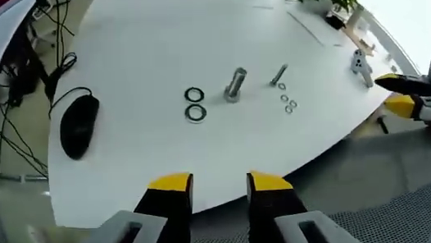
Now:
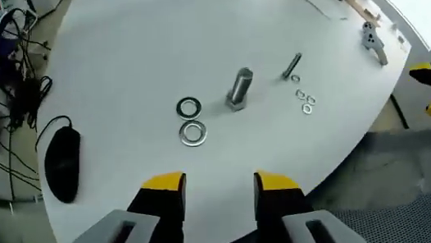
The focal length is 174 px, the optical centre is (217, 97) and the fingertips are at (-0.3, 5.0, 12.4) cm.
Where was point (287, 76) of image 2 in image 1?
[274, 83]
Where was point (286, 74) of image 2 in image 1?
[274, 81]
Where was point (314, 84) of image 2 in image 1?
[298, 92]
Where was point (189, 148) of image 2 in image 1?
[192, 124]
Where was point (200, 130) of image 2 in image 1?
[201, 112]
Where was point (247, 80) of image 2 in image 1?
[242, 76]
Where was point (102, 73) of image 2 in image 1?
[123, 59]
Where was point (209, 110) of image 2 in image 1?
[210, 100]
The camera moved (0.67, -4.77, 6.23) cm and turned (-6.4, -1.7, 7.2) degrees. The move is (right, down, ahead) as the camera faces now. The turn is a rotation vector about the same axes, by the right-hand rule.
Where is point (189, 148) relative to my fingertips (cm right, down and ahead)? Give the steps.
In image 1: (192, 124)
Lens distortion: small
Without the rotation = (192, 124) rotated by (6.4, 1.7, -7.2) degrees = (200, 107)
Disparity in y = 107 - 148 = -41 px
Pixels from centre = 107 - 97 = 10 px
Depth = (focal length * move down - pixels from centre * move ahead) / disparity = (174 * (-4.77) - 10 * 6.23) / (-41) = (-829.98 - 62.3) / (-41) = -892.28 / (-41) = 21.8 cm
Right of the camera: about -3.6 cm
Down from the camera: about 6.7 cm
From the fingertips = (right, down, depth) - fingertips = (-3.6, 6.7, 21.8) - (-0.3, 5.0, 12.4) = (-3.3, 1.7, 9.4) cm
Between the fingers? no
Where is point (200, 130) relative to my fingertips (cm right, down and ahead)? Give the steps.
In image 1: (201, 112)
Lens distortion: small
Without the rotation = (201, 112) rotated by (6.4, 1.7, -7.2) degrees = (207, 94)
Disparity in y = 94 - 130 = -36 px
Pixels from centre = 94 - 97 = -3 px
Depth = (focal length * move down - pixels from centre * move ahead) / disparity = (174 * (-4.77) - (-3) * 6.23) / (-36) = (-829.98 - (-18.69)) / (-36) = -811.29 / (-36) = 22.5 cm
Right of the camera: about -2.3 cm
Down from the camera: about 4.4 cm
From the fingertips = (right, down, depth) - fingertips = (-2.3, 4.4, 22.5) - (-0.3, 5.0, 12.4) = (-2.0, -0.6, 10.1) cm
Between the fingers? no
